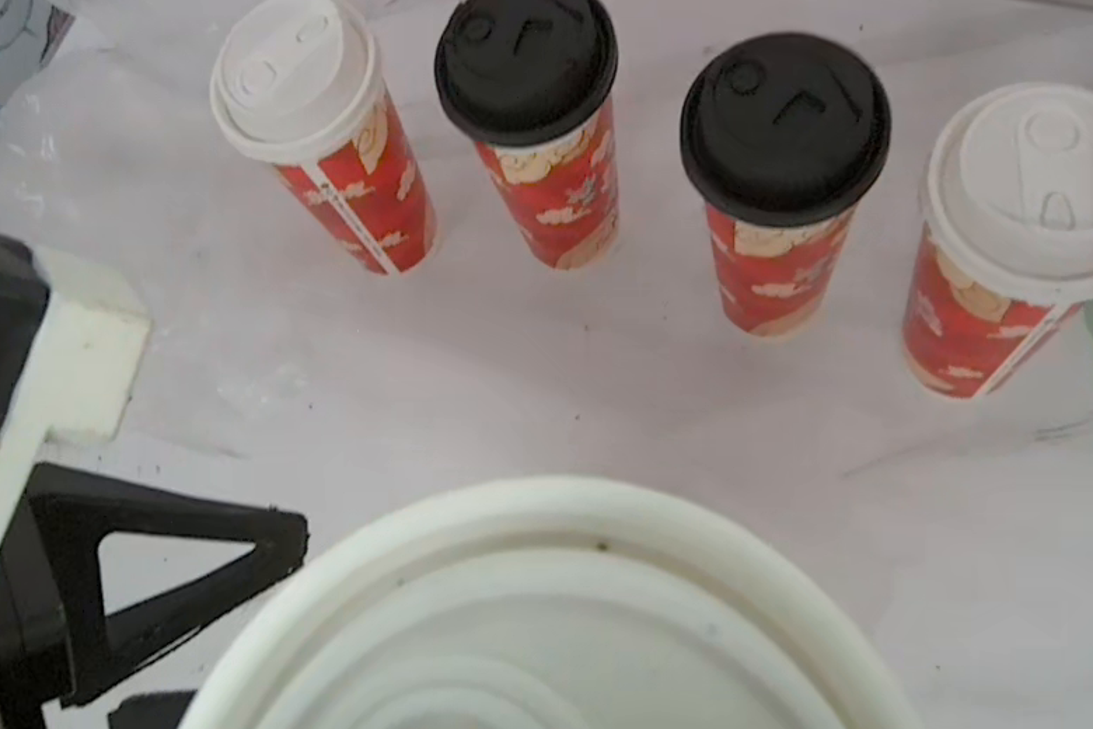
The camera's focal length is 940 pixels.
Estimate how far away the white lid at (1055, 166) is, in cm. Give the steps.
True span ≈ 8.5 cm
Edge pixels: (1016, 298), (1078, 89)
Span in the image = sqrt((1078 - 1016)^2 + (298 - 89)^2) = 218 px
Depth = focal length * true span / span in the image = 940 * 8.5 / 218 = 36.7 cm
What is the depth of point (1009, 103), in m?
0.378
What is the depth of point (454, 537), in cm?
10.4
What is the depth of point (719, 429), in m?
0.537
